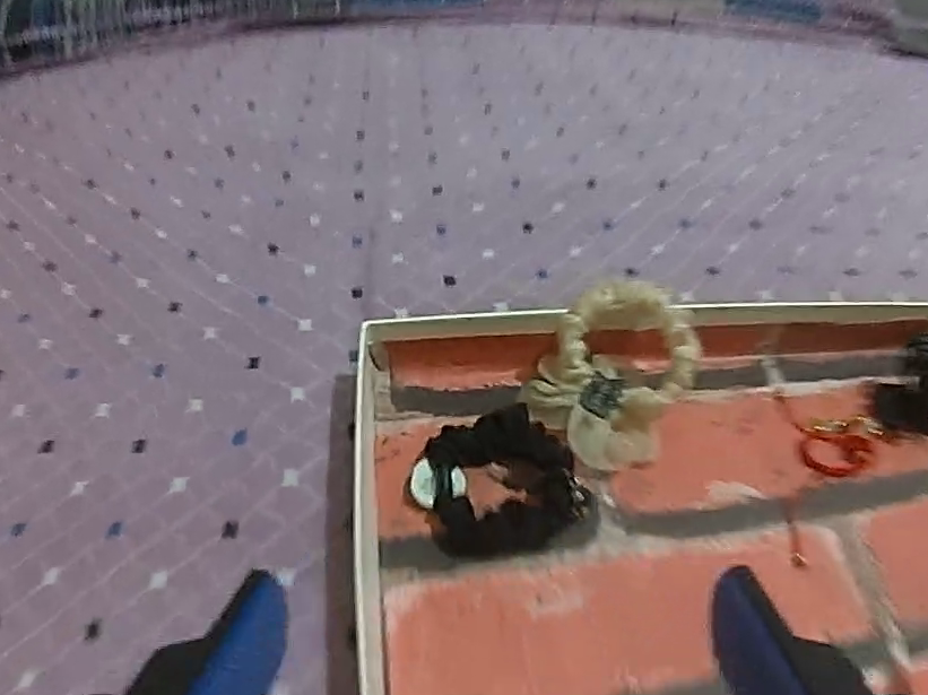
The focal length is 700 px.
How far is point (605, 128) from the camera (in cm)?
55.2
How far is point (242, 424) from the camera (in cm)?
31.7
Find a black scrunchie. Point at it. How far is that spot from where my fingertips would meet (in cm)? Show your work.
Where the fingertips would meet: at (494, 569), depth: about 13.1 cm
Black scrunchie: at (521, 524), depth: about 27.1 cm
Forward = object depth - fingertip depth = 27.1 - 13.1 = 14.0 cm
Right of the fingertips: about 1.0 cm
Down from the fingertips: about 1.9 cm
Distance = sqrt(forward^2 + right^2 + down^2) = sqrt(14.0^2 + 1.0^2 + 1.9^2) = 14.2 cm
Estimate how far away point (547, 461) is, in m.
0.28
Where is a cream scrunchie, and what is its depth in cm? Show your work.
Position in the image: (578, 392)
Edge pixels: (558, 341), (670, 403)
Apparent size = sqrt((670 - 558)^2 + (403 - 341)^2) = 128 px
Physical size: about 5.7 cm
Depth = focal length * physical size / apparent size = 700 * 5.7 / 128 = 31.2 cm
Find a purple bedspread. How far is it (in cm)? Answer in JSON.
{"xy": [50, 392], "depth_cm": 32.0}
